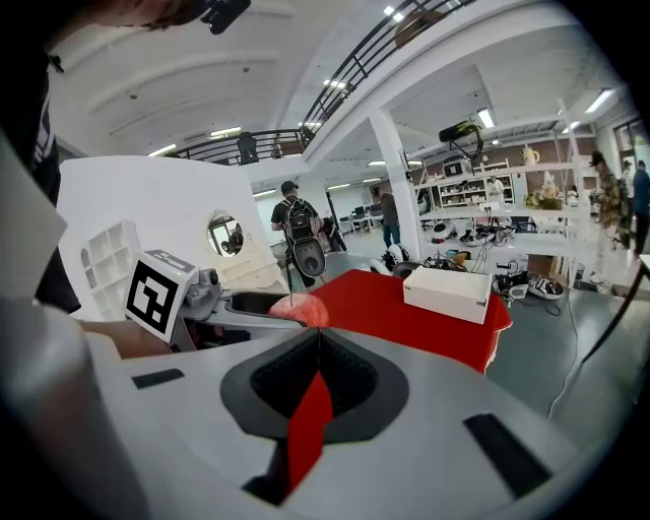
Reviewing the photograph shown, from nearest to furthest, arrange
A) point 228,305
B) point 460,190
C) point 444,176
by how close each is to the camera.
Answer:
point 228,305 < point 444,176 < point 460,190

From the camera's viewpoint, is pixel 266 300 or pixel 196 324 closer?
pixel 196 324

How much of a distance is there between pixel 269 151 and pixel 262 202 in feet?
4.86

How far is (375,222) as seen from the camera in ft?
20.88

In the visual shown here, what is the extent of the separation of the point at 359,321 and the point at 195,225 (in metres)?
2.14

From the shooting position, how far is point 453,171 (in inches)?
55.18

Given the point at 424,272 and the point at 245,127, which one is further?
the point at 245,127

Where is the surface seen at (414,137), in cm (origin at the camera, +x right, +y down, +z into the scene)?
(242.0, -314.5, 311.3)

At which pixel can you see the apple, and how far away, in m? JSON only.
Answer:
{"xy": [301, 310], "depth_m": 0.168}

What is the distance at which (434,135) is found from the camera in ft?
10.00

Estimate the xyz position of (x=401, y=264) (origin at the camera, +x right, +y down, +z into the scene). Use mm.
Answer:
(1050, 116, 1932)

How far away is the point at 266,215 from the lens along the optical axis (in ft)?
14.51

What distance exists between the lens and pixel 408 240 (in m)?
2.13

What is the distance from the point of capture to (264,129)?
519.6 cm

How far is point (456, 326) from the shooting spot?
30.3 centimetres

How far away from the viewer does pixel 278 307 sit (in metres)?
0.18

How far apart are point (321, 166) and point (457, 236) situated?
11.943 feet

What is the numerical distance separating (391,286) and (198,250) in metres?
2.12
